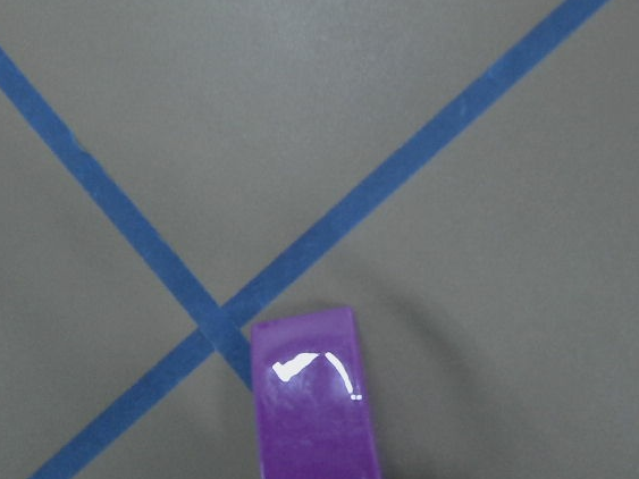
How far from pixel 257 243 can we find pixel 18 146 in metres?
0.097

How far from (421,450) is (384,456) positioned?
1.2cm

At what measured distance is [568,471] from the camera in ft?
0.522

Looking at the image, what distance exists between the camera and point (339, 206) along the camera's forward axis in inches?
6.95

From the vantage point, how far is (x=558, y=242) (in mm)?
167

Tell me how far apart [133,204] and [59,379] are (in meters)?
0.065

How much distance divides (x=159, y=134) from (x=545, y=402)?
0.155 metres

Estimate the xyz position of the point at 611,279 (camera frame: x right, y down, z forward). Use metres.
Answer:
(0.090, 0.012, 0.164)

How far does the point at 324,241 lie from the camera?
0.576ft

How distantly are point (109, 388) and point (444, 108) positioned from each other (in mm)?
147

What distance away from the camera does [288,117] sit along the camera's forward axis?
18.2 cm

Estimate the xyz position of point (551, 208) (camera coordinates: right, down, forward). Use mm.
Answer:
(74, -10, 169)

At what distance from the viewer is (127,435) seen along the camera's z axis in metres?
0.175

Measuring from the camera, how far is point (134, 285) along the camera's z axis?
0.594 ft

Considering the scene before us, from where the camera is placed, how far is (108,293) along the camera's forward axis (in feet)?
0.597

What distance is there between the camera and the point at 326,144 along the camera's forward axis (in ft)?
0.589

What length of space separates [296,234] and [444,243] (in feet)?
0.159

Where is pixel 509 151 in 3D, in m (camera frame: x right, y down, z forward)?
(0.062, -0.029, 0.172)

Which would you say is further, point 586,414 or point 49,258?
point 49,258
